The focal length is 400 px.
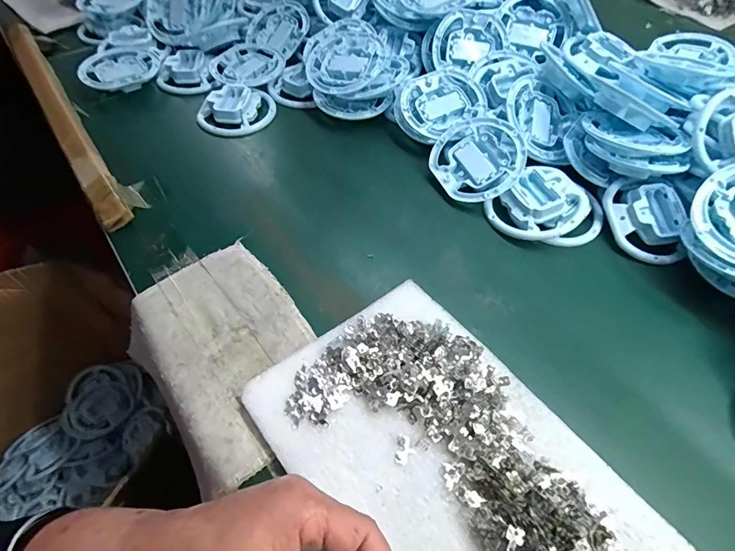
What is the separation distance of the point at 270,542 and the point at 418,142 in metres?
0.459

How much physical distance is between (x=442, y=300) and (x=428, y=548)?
20.0cm

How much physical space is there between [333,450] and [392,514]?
6.0cm

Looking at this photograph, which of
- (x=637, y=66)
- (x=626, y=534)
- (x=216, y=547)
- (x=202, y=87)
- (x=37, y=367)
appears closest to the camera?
(x=216, y=547)

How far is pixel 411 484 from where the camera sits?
293mm

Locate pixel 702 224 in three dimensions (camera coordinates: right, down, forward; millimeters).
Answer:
(310, -47, 374)

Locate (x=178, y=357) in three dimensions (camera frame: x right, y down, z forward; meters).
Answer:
(-0.163, 0.071, 0.349)

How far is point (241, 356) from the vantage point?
35.0 centimetres

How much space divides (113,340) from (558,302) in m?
0.841

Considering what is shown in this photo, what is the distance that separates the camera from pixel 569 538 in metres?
0.262

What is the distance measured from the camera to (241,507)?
215mm

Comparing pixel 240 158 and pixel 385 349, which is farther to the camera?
pixel 240 158

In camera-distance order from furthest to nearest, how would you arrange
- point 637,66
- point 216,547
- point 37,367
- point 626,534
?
point 37,367 → point 637,66 → point 626,534 → point 216,547

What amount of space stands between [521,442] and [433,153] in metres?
0.332

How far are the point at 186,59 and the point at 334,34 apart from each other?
9.45 inches

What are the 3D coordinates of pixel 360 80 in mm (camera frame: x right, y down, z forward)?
(-9, -255, 529)

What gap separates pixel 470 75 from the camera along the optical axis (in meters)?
0.540

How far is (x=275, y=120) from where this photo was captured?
0.569 m

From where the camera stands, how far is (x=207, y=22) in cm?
66.1

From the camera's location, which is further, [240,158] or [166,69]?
[166,69]

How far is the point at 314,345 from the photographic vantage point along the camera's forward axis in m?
0.347

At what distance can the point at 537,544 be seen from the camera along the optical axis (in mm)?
260

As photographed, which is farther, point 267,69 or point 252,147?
point 267,69
